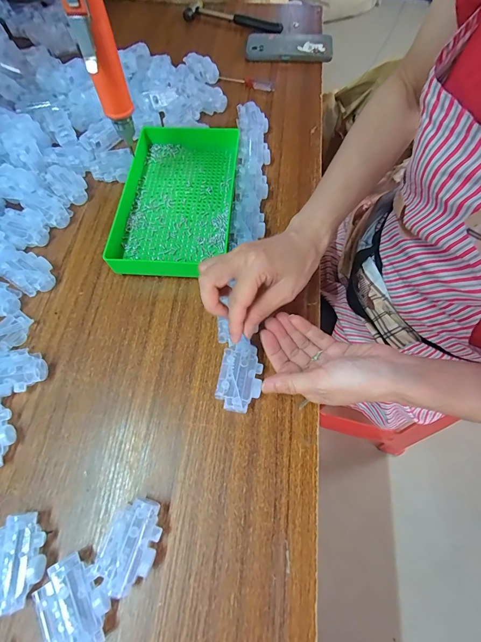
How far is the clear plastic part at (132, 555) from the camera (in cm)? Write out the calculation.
Edge pixels: (152, 500), (109, 596)
Actual size parallel to the image plane ≈ 9.1 cm
Size in pixels = sqrt((152 - 109)^2 + (596 - 500)^2) = 105 px
Focal length ≈ 320 px
Distance from the camera = focal length * actual size / size in pixels = 320 * 9.1 / 105 = 27.7 cm
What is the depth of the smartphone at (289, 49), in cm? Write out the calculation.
Edge pixels: (245, 47), (332, 48)
Actual size parallel to the image plane ≈ 16.4 cm
Size in pixels = sqrt((332 - 245)^2 + (48 - 47)^2) = 87 px
Distance from the camera = focal length * actual size / size in pixels = 320 * 16.4 / 87 = 60.3 cm
